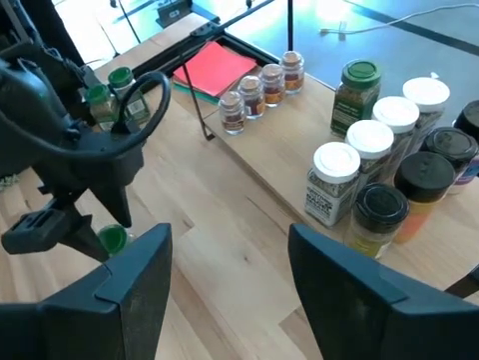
Sideways, where's the taller green-lidded jar at (x=358, y=89) compared to the fingertips? In m, please.
Right 0.181 metres
From the camera, how far is the taller green-lidded jar at (x=358, y=89)? In m, please.
About 0.394 metres
In this wrist-cam shot, should you move up or down to point straight at the taller green-lidded jar at (x=358, y=89)?
Up
